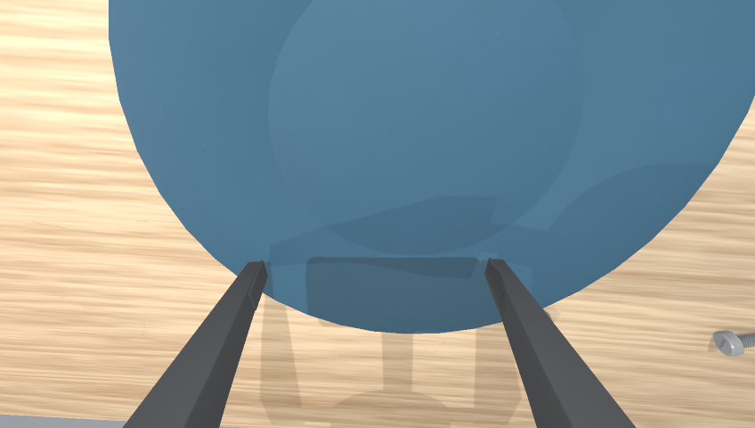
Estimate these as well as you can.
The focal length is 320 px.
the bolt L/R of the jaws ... Right.
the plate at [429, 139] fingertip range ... 66 millimetres.
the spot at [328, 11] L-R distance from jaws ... 16 millimetres left.
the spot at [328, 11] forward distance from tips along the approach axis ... 20 millimetres.
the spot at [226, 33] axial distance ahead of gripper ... 15 millimetres.
